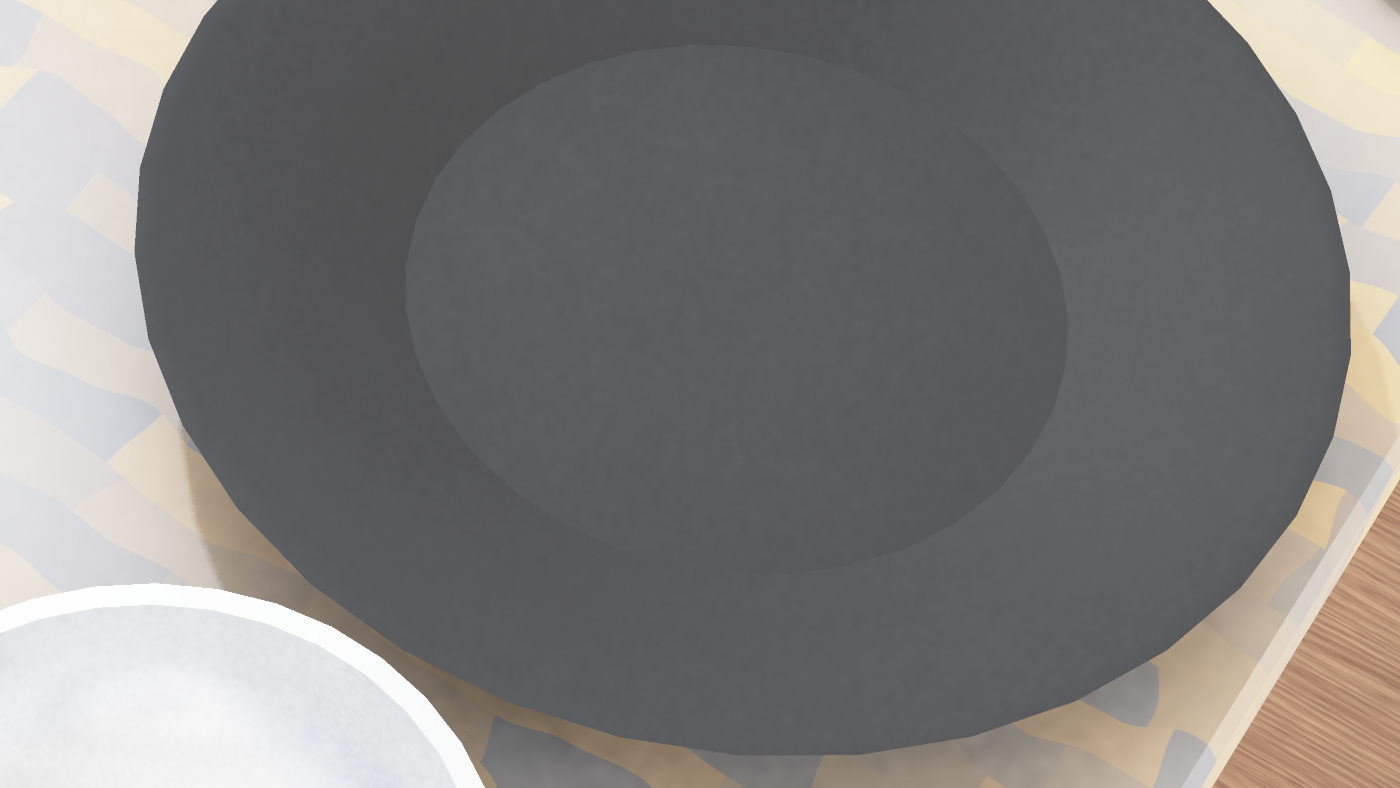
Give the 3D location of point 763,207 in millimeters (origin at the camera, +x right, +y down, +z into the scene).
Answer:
(9, -27, 440)

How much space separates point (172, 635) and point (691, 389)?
8.5cm

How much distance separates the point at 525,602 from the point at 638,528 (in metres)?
0.025

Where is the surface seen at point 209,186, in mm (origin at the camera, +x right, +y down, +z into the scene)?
(-67, -28, 415)

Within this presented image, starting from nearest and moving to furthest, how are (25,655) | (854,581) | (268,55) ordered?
(25,655), (854,581), (268,55)

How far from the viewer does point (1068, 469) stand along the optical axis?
0.414 m

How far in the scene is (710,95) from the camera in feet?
1.482

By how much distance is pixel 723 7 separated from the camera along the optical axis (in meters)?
0.459

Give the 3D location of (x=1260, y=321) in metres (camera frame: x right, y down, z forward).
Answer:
(0.078, -0.010, 0.421)

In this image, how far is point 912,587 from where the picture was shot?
1.312ft

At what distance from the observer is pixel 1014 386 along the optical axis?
426 mm

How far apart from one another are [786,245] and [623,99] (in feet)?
0.115

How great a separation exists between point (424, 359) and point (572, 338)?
0.021 m

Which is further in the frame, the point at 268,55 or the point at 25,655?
the point at 268,55

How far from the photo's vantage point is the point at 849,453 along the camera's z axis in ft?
1.365

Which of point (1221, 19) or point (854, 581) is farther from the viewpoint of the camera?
point (1221, 19)

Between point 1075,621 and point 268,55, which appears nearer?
point 1075,621

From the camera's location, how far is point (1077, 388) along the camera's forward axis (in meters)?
0.425

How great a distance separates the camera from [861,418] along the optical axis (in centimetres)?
42.0

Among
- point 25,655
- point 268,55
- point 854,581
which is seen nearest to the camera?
point 25,655

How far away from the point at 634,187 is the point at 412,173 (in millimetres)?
32

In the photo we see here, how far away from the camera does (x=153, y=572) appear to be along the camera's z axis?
39.9 centimetres
